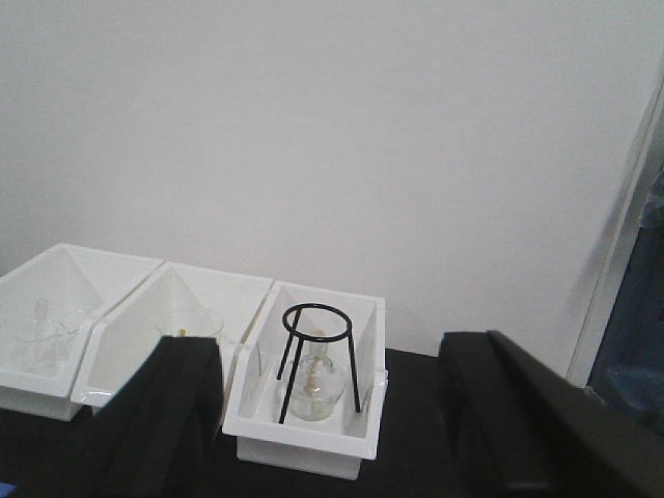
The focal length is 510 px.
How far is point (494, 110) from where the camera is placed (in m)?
0.671

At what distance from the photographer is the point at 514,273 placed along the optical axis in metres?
0.737

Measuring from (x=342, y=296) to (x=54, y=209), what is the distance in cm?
46.3

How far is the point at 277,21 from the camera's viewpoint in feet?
2.186

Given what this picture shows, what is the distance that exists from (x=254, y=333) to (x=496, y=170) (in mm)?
384

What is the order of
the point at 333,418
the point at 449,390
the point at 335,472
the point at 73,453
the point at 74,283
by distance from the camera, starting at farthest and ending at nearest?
the point at 74,283 → the point at 333,418 → the point at 335,472 → the point at 449,390 → the point at 73,453

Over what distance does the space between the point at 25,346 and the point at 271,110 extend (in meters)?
0.435

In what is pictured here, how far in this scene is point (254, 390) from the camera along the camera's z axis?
23.49 inches

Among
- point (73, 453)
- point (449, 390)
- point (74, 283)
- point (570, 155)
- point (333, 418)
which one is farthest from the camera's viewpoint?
point (74, 283)

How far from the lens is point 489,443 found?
8.2cm

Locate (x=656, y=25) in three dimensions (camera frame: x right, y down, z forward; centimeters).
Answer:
(38.8, -25.0, 61.8)

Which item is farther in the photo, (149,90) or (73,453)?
(149,90)

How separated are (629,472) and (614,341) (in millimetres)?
755

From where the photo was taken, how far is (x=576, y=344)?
76.0 centimetres

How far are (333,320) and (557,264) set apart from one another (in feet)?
1.084

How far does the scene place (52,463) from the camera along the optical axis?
72 millimetres

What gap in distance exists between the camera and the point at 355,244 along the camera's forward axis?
751 millimetres

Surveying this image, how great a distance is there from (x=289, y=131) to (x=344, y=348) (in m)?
0.303

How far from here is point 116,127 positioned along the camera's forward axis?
0.737m

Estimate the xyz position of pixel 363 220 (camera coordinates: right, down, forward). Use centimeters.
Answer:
(4.6, -1.9, 73.8)

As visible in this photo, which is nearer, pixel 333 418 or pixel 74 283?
pixel 333 418

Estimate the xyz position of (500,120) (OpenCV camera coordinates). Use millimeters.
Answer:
(220, -148, 674)

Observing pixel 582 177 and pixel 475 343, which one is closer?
pixel 475 343
